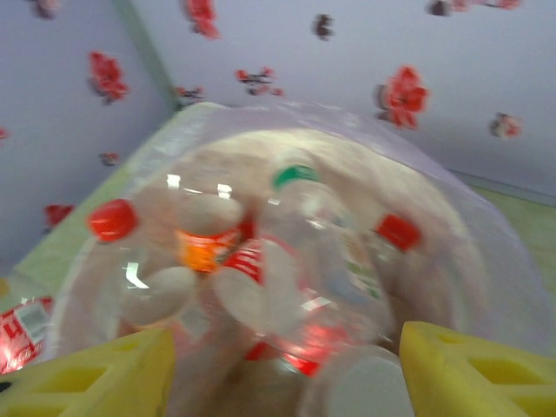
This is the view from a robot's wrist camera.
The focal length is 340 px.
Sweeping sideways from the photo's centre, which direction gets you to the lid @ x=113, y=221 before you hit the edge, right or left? Left.
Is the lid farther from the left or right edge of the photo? Right.
